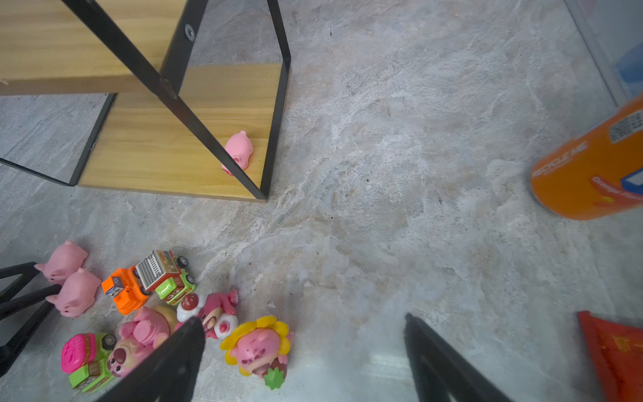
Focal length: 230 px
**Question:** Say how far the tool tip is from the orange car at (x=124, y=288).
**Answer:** 24.9 cm.

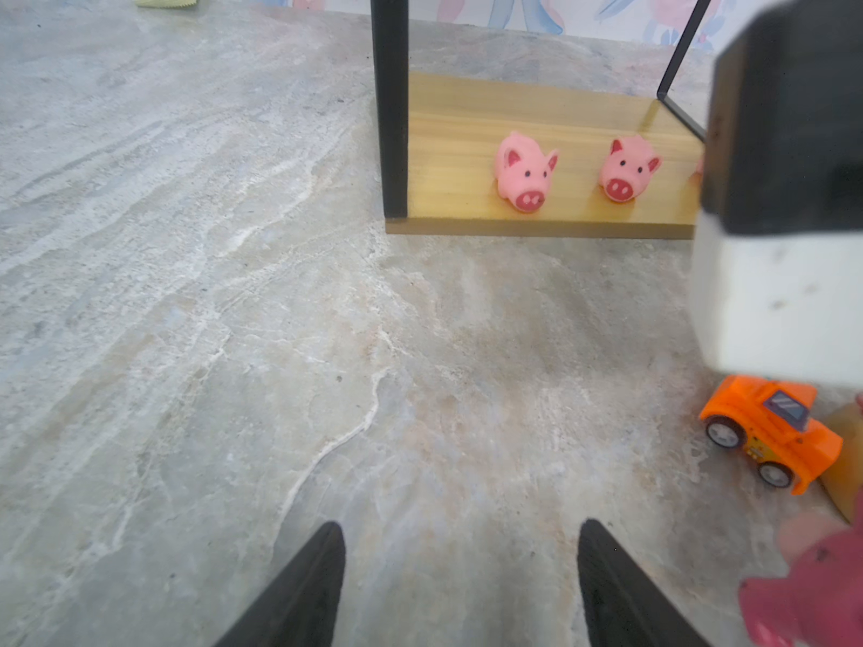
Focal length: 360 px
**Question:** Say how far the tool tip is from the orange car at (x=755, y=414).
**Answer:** 13.1 cm.

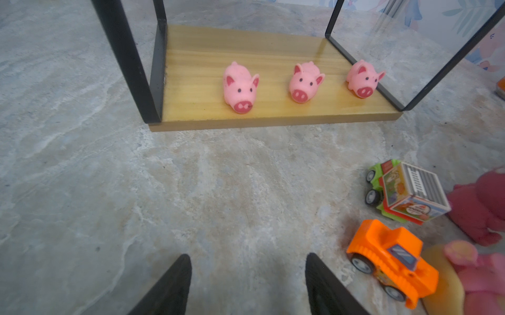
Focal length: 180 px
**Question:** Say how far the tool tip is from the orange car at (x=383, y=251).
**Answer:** 8.2 cm.

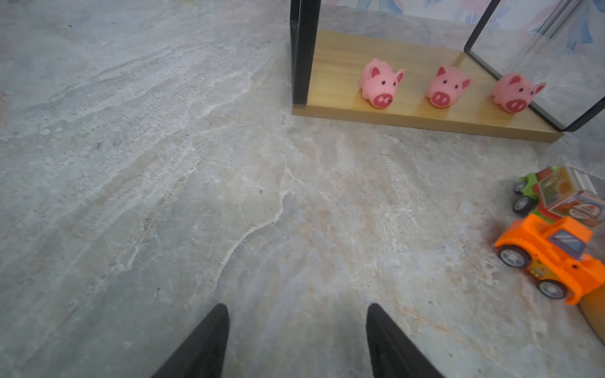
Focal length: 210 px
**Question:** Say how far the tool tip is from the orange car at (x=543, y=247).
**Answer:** 14.7 cm.

